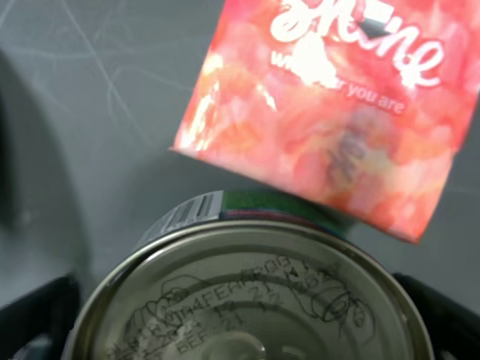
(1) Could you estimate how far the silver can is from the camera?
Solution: 2.5 in.
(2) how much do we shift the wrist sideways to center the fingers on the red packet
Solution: 0.7 in to the right.
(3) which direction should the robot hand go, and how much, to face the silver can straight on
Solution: 0.1 in to the right; 1.0 in up.
